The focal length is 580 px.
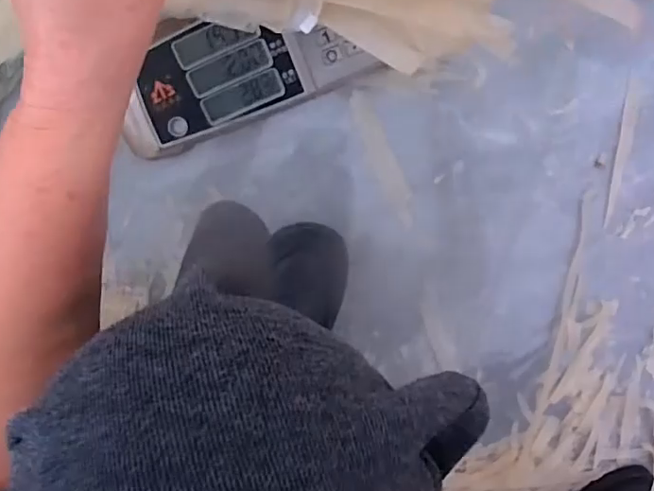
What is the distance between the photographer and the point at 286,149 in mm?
540

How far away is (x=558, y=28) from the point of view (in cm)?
53.0

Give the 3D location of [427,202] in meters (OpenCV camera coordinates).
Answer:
(0.097, -0.042, 0.556)

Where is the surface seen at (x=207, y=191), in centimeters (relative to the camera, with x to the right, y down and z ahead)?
(-11.5, -5.1, 54.4)

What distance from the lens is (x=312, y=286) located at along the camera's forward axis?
0.542 metres

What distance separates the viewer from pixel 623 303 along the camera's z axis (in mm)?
593

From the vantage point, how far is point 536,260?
0.582 meters

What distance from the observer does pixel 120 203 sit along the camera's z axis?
21.01 inches

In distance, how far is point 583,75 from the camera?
54.7cm

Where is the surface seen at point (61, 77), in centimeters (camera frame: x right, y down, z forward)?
(-9.5, -6.0, 18.5)

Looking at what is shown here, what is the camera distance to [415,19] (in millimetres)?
348

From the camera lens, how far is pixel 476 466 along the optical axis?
0.598 m
